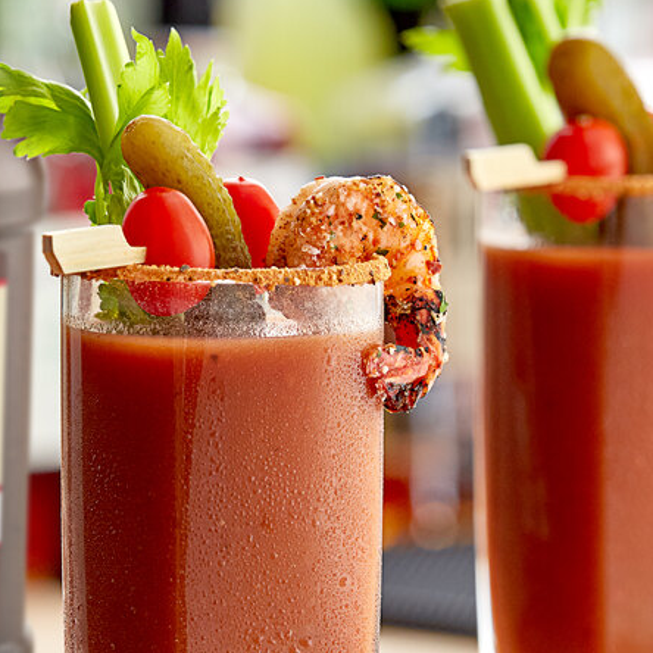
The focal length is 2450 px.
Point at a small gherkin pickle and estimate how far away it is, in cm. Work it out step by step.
Location: (188, 178)
Opposite edges: (134, 119), (250, 265)
Apparent size = √((250 − 134)² + (265 − 119)²) = 186 px
Physical size ≈ 4.2 cm
Depth = focal length × physical size / apparent size = 2450 × 4.2 / 186 = 55.3 cm
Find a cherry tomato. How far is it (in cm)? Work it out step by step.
Location: (168, 247)
Opposite edges: (161, 187), (175, 313)
Apparent size = √((175 − 161)² + (313 − 187)²) = 127 px
Physical size ≈ 2.9 cm
Depth = focal length × physical size / apparent size = 2450 × 2.9 / 127 = 55.9 cm
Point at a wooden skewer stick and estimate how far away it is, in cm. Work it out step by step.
Location: (90, 250)
Opposite edges: (43, 252), (146, 249)
Apparent size = √((146 − 43)² + (252 − 249)²) = 103 px
Physical size ≈ 2.3 cm
Depth = focal length × physical size / apparent size = 2450 × 2.3 / 103 = 54.7 cm
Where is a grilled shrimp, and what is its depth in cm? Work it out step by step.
Location: (406, 255)
Opposite edges: (327, 178), (433, 381)
Apparent size = √((433 − 327)² + (381 − 178)²) = 229 px
Physical size ≈ 5.3 cm
Depth = focal length × physical size / apparent size = 2450 × 5.3 / 229 = 56.7 cm
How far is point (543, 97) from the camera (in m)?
0.688
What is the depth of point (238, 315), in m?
0.553
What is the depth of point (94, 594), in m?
0.574
